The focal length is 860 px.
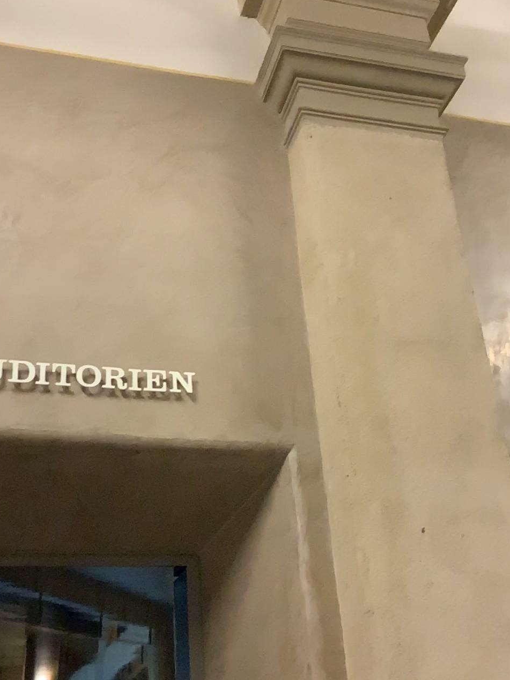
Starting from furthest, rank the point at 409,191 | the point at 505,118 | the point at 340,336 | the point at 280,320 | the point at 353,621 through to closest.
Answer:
1. the point at 505,118
2. the point at 409,191
3. the point at 280,320
4. the point at 340,336
5. the point at 353,621

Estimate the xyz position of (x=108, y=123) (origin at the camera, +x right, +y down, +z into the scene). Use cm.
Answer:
(-52, -76, 302)

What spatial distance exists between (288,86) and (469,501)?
1.60 meters

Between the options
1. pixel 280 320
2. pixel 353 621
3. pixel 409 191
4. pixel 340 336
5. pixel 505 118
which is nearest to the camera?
pixel 353 621

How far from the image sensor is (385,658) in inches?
86.1

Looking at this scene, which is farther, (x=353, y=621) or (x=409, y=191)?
(x=409, y=191)

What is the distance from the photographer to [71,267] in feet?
8.85

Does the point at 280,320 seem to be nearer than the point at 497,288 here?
Yes

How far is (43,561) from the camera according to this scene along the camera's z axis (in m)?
2.86

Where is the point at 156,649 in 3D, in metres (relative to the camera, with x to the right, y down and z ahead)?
(-0.34, 1.06, 2.89)

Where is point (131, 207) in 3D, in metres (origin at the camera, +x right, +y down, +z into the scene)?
(-0.41, -0.44, 2.88)

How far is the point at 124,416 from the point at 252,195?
0.99m

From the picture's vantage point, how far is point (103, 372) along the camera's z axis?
2548 mm

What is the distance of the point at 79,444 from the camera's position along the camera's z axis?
8.02 feet

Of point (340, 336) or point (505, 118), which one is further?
point (505, 118)

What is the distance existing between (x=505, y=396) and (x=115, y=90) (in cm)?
177

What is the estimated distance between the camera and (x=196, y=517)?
2.79 meters

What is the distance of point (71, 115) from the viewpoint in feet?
9.83

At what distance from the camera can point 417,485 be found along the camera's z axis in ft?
8.08

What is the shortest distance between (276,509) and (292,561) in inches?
7.5

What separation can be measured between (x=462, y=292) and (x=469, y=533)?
856mm

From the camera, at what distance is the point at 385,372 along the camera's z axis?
261cm

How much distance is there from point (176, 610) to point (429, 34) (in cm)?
240
